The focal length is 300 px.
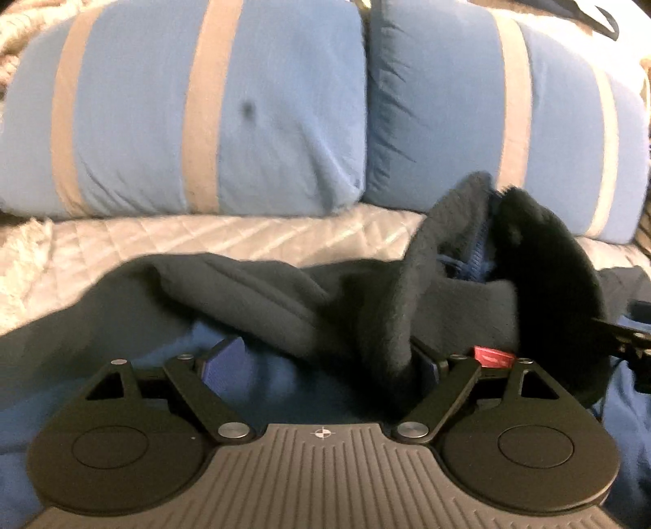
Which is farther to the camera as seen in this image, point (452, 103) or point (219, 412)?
point (452, 103)

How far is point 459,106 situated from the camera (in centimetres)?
29.3

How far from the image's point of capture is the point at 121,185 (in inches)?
11.74

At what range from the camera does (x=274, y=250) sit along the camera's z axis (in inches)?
12.36

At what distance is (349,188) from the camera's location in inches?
13.19

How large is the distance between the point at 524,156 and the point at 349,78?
0.807 feet

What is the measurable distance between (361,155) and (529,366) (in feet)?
0.99

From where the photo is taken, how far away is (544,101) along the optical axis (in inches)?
10.85

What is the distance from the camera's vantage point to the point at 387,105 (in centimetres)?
30.8

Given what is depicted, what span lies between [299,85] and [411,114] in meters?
0.13

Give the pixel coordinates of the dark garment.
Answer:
(261, 292)

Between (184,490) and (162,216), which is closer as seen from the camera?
(184,490)

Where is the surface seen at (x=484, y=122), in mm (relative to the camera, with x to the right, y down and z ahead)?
(199, -176, 297)

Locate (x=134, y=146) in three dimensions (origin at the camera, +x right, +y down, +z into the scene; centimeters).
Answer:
(-21.6, -13.8, 27.5)

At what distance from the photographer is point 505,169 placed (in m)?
0.32

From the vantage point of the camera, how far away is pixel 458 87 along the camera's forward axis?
0.931ft

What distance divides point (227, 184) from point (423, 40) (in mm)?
295

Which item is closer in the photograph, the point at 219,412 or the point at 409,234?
the point at 219,412
